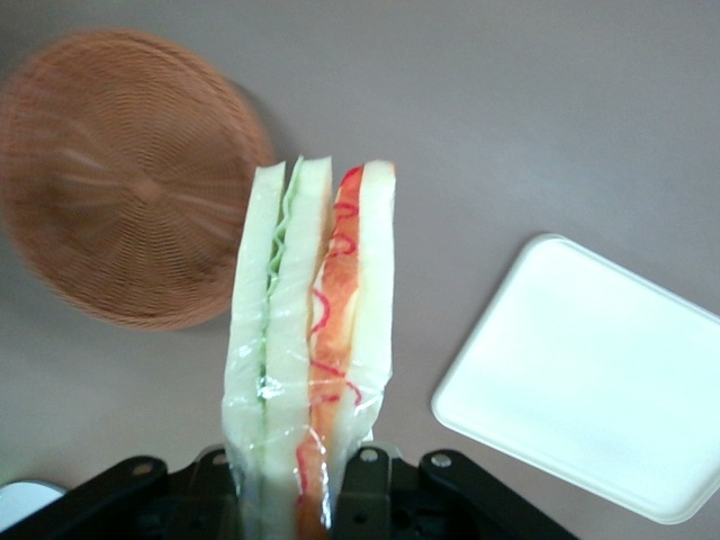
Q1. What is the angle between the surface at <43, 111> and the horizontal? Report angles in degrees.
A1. 58

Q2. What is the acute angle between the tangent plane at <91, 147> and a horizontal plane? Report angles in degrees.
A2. 2

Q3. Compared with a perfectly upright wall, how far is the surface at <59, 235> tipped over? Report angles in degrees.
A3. 34

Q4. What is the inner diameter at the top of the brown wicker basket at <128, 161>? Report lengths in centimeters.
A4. 27.3

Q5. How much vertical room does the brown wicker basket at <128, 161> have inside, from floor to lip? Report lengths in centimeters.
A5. 4.1

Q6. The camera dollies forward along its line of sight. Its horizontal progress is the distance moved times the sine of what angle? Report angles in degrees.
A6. 15

